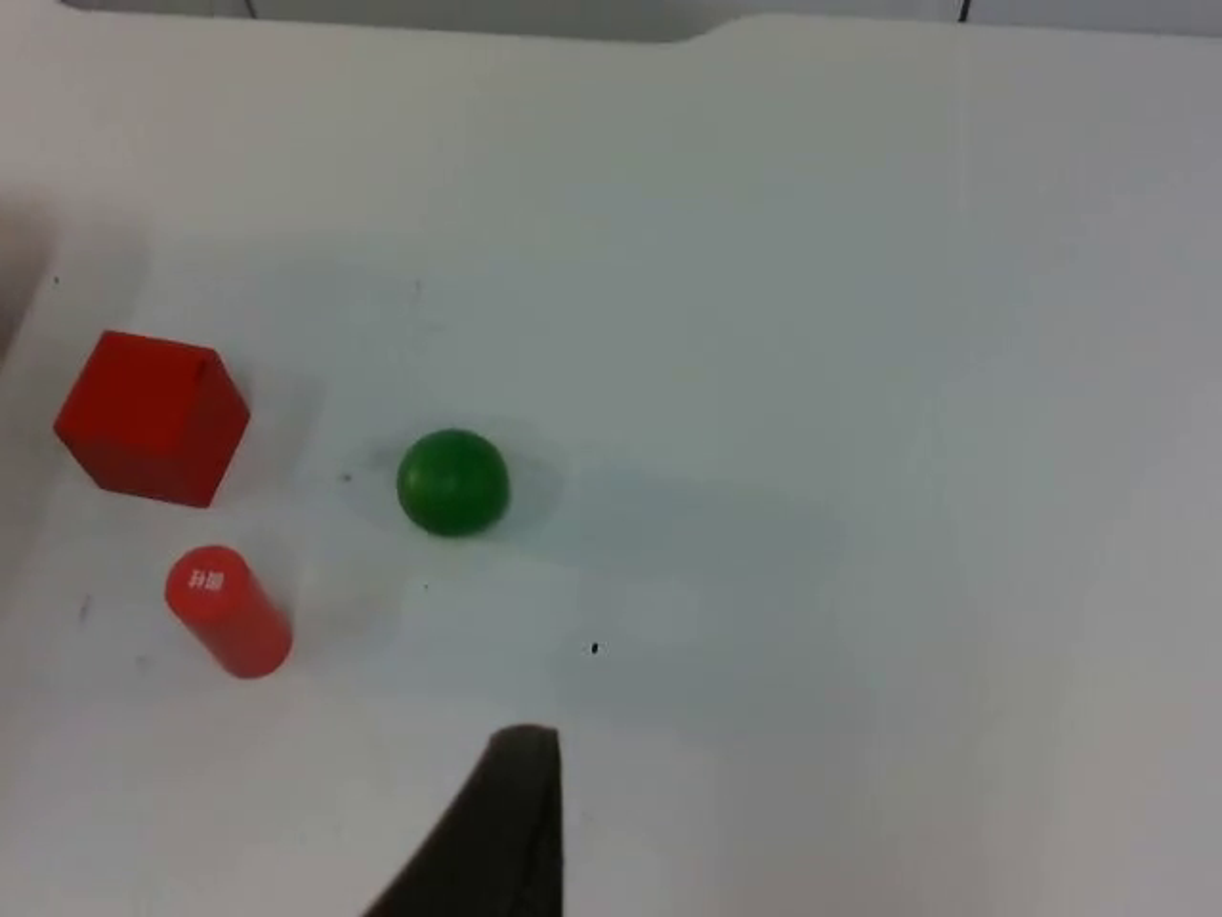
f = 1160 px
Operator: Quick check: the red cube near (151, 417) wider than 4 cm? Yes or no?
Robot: Yes.
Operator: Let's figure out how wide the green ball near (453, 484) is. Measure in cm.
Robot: 4.4 cm.
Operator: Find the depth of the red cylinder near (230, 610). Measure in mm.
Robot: 399 mm.
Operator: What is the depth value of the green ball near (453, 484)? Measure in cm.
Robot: 44.7 cm.
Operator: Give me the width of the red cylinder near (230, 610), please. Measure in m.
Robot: 0.027 m.
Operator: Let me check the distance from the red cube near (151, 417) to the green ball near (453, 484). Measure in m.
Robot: 0.119 m.
